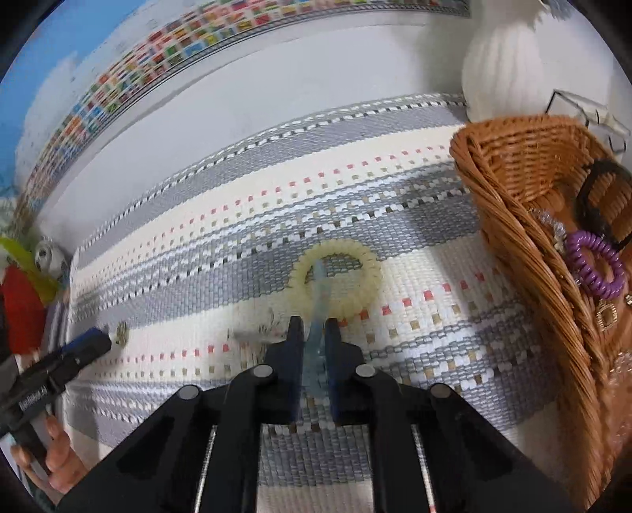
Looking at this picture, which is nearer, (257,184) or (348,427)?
(348,427)

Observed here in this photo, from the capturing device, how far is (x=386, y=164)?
7.46 inches

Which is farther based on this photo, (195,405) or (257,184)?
(257,184)

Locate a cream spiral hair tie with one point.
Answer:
(335,278)

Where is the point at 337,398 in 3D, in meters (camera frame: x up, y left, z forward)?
(-0.044, -0.007, 0.070)

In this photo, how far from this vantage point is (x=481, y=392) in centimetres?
9.6

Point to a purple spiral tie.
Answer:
(594,262)

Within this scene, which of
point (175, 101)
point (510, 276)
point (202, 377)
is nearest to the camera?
point (510, 276)

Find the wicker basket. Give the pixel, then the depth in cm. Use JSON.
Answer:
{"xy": [510, 221], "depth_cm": 6.9}

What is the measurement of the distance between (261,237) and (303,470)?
16.5 centimetres

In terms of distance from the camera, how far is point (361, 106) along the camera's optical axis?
22.7 cm

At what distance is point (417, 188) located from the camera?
0.563ft

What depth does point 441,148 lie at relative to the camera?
18.5cm

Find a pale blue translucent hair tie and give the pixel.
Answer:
(319, 316)

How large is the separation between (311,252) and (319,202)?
0.148 ft

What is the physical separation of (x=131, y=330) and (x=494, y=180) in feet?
0.958

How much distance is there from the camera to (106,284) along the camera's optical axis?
0.221 meters

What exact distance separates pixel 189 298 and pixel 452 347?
0.625 ft

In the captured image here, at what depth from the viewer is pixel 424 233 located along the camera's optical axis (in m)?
0.152

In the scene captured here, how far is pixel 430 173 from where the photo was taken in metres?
0.175

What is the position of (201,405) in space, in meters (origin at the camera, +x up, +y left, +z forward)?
(-0.046, 0.037, 0.063)
